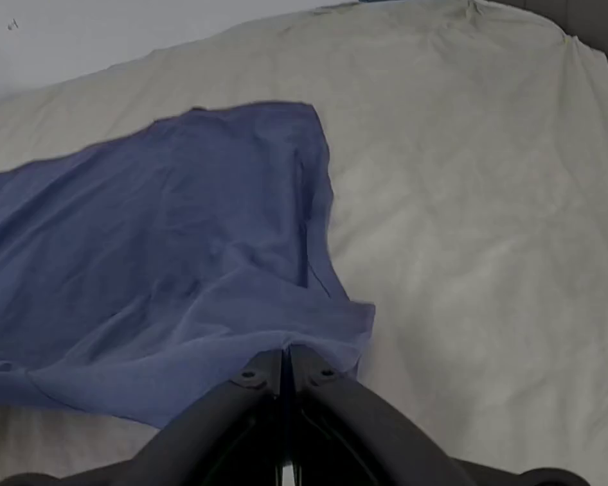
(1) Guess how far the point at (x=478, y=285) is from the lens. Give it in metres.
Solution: 0.278 metres
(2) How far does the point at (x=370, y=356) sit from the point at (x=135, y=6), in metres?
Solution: 1.207 metres
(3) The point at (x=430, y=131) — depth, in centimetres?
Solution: 41.7 centimetres
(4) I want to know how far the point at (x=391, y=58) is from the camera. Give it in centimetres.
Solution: 58.0 centimetres
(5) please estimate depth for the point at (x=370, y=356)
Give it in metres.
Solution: 0.257 metres
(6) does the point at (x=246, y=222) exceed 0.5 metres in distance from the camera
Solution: no
